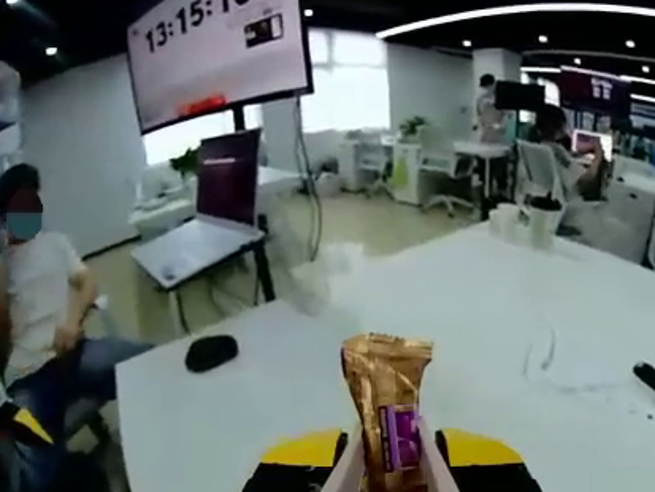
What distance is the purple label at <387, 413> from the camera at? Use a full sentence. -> Along the camera's viewing axis, the purple label at <387, 413> is 11.5 centimetres out.
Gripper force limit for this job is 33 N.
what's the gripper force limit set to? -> 33 N
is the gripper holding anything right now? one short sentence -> Yes, it's holding a shiny gold packet.
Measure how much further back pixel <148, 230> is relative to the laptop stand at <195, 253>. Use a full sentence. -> The range offset of pixel <148, 230> beyond the laptop stand at <195, 253> is 104.0 centimetres.
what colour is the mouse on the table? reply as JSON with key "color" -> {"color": "black"}
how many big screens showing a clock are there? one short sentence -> There is one big screen showing a clock.
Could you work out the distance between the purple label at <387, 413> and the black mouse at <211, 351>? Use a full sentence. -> The 3D distance between the purple label at <387, 413> and the black mouse at <211, 351> comes to 48.8 centimetres.
